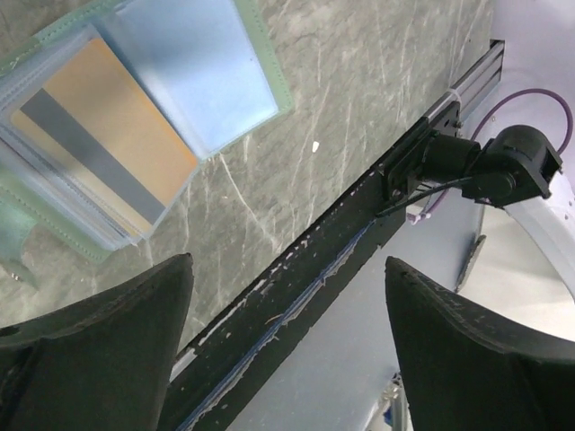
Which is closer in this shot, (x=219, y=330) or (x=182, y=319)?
(x=182, y=319)

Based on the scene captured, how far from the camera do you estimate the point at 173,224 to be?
10.17 inches

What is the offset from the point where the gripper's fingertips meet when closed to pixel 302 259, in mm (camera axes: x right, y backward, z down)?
(15, -233, 25)

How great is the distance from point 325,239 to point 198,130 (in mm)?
210

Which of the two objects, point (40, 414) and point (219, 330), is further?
point (219, 330)

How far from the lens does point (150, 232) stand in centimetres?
22.0

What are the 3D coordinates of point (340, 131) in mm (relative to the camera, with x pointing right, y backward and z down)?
(51, -364, -79)

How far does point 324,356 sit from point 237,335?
186 mm

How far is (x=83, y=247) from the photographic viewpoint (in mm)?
213

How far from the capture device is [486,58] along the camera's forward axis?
0.593m

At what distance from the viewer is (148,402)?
0.109m

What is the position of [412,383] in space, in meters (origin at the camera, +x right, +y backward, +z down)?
(0.035, -0.107, 0.048)

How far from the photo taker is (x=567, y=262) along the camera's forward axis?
0.439 meters

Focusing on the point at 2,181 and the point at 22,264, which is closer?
the point at 2,181

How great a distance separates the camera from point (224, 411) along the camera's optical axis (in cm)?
35.8

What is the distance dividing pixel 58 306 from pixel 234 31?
17.8cm

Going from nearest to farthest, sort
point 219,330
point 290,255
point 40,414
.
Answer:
point 40,414
point 219,330
point 290,255

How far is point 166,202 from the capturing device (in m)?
0.225

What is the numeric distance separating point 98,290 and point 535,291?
1.229 metres

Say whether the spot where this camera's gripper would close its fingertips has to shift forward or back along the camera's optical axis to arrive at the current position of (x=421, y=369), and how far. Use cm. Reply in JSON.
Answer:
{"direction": "back", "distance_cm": 4.9}

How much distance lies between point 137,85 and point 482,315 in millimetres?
183

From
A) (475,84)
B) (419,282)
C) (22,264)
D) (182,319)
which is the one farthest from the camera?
(475,84)

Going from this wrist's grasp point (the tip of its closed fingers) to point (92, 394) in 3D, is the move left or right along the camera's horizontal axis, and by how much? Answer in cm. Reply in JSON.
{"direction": "left", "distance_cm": 4.0}

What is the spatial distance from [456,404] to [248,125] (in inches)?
7.93

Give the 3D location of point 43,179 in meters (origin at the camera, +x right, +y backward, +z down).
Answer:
(-0.111, -0.179, -0.017)

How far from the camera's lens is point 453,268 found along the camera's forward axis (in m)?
0.848

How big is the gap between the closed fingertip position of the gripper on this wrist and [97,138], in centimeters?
11.0
